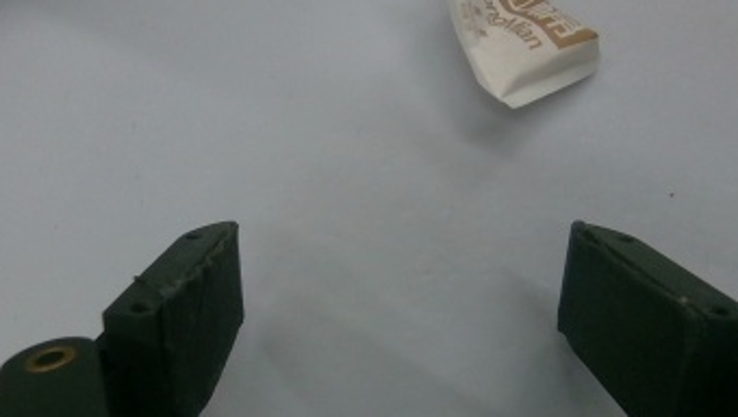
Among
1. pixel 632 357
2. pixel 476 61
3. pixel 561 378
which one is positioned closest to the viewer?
pixel 632 357

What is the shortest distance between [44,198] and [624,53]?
0.593 feet

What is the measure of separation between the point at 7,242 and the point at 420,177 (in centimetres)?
11.4

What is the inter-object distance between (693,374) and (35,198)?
156mm

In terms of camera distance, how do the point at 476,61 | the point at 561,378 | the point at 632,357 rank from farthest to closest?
the point at 476,61
the point at 561,378
the point at 632,357

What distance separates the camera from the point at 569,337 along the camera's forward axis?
0.106 m

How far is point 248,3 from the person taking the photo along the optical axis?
0.170 m

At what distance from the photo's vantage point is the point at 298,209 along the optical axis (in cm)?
12.7

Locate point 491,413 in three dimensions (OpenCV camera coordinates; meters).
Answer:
(0.026, 0.044, 0.101)

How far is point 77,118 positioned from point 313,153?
0.253 ft

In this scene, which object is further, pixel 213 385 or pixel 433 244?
pixel 433 244

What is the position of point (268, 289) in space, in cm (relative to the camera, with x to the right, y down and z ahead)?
(-2.5, 2.0, 11.6)

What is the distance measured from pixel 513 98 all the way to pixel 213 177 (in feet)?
0.280

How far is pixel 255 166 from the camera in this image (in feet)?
0.440

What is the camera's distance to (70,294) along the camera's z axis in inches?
4.59

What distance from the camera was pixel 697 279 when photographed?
7.0 cm

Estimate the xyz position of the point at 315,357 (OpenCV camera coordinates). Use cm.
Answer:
(-1.2, 3.4, 10.8)

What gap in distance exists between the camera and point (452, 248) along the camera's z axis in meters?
0.120

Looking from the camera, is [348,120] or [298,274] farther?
[348,120]

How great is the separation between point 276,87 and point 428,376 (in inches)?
3.82

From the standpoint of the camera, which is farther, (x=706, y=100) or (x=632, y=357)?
(x=706, y=100)

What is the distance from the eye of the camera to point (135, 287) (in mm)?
66

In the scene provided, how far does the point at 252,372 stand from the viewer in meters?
0.106
